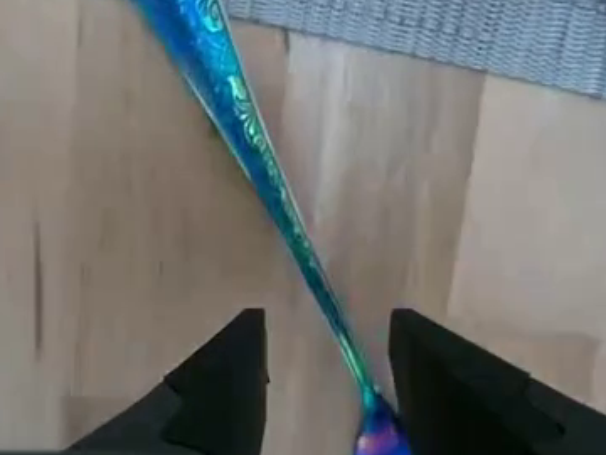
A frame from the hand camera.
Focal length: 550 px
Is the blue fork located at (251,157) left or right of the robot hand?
left
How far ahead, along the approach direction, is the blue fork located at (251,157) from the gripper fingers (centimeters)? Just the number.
2.1
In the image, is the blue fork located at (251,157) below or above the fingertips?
above
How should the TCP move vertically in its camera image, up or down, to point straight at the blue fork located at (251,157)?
up
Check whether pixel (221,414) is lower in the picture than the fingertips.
yes
